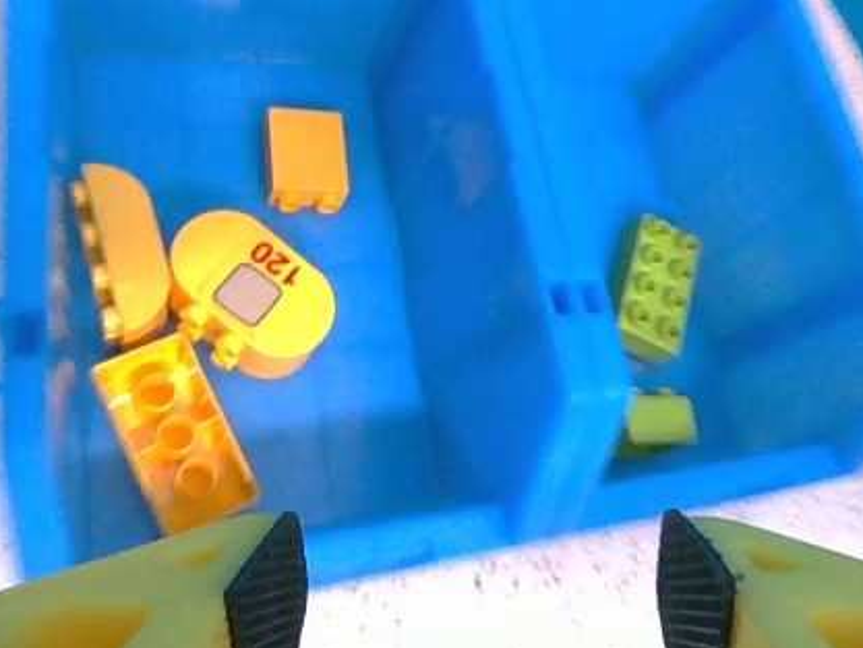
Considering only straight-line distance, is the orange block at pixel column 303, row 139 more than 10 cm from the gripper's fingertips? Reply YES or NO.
YES
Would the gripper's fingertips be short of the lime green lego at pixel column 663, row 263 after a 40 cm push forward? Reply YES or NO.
NO
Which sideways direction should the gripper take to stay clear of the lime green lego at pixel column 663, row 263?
left
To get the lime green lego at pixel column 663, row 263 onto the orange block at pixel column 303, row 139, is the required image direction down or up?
up
